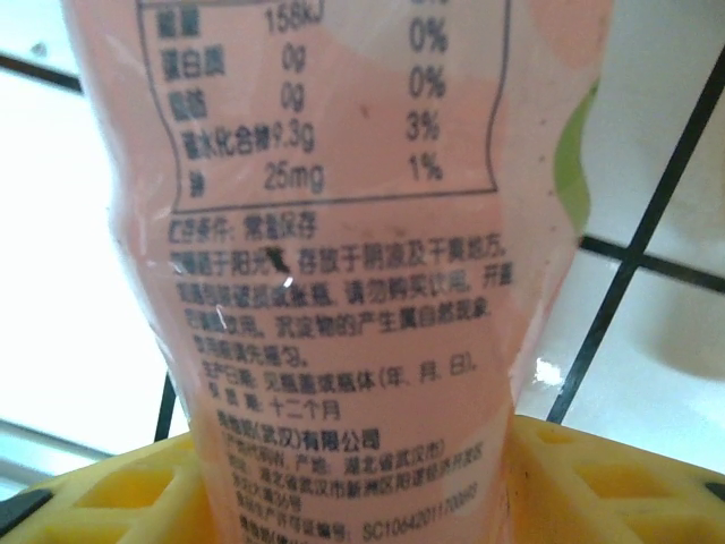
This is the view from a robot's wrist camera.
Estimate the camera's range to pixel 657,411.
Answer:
I'd say 0.111 m.
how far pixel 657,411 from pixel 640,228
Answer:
0.048 m
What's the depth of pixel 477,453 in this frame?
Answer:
About 0.062 m from the camera.
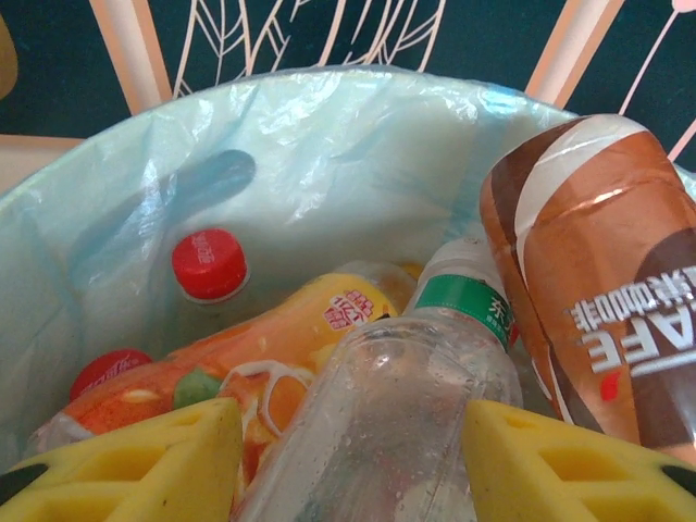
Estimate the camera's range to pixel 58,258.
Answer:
I'd say 0.142 m.
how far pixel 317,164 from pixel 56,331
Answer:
0.122 m
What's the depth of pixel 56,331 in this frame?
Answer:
About 0.145 m from the camera.
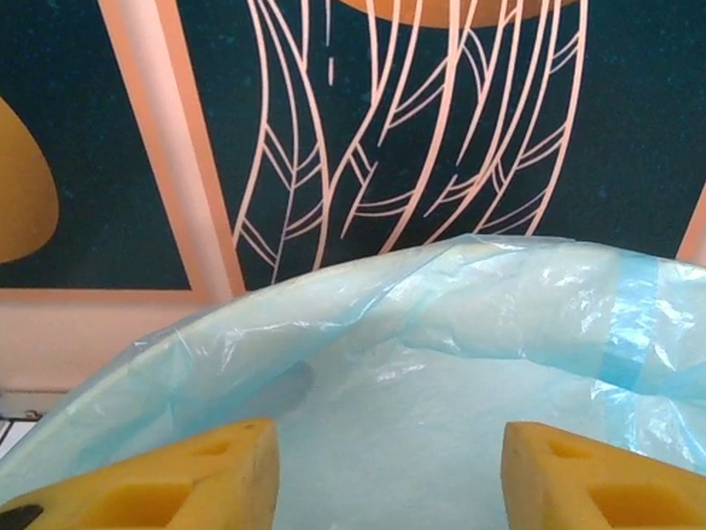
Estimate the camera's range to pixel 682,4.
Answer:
I'd say 0.270 m.
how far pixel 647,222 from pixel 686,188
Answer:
0.032 m
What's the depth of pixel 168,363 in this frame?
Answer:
About 0.146 m from the camera.
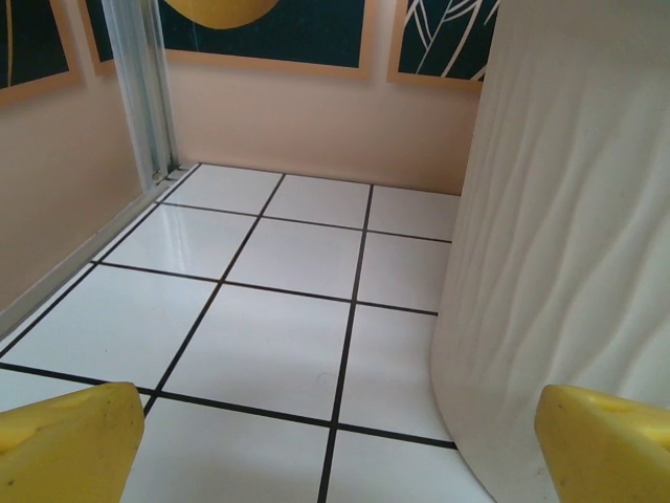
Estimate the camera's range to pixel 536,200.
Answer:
I'd say 0.129 m.
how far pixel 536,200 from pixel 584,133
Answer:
0.027 m
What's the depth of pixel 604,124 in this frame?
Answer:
About 0.102 m from the camera.
